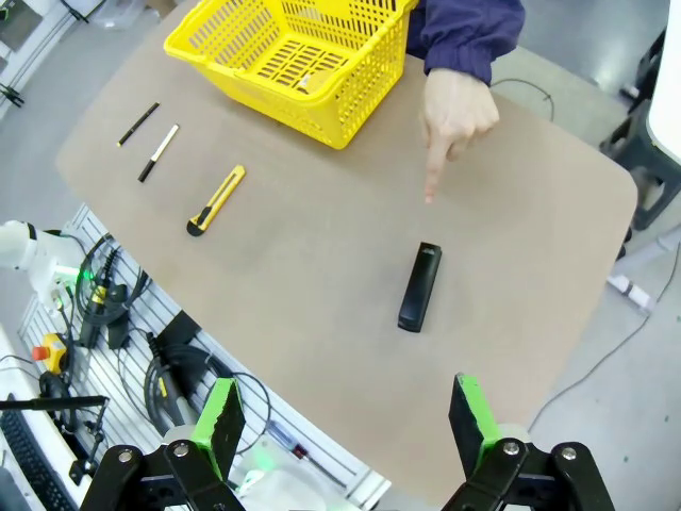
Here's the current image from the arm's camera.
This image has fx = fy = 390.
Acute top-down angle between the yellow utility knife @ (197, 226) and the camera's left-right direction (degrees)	49
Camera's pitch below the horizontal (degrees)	70
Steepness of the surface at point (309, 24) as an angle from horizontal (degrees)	86
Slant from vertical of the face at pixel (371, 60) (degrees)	15
